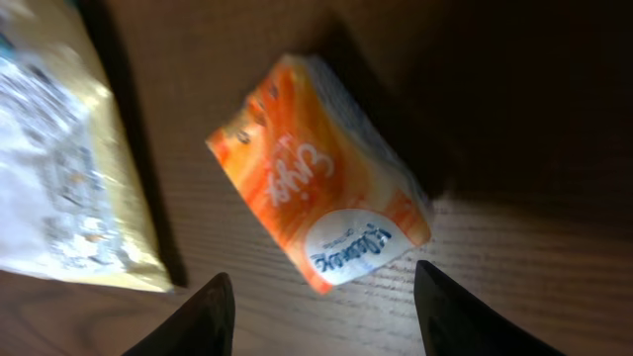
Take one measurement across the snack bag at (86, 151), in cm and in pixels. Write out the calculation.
Real size ≈ 12.8 cm
Endpoints: (86, 33), (86, 282)
Apparent size = 282 - 33 = 249 px
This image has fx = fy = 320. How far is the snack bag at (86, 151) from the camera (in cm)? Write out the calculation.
Depth = focal length · real size / apparent size = 320 · 12.8 / 249 = 16.4 cm
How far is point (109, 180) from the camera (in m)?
0.16
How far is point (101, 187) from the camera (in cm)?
16.0
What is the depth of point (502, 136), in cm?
10.7
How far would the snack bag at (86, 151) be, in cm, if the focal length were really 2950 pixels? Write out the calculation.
Depth = focal length · real size / apparent size = 2950 · 12.8 / 249 = 151.6 cm
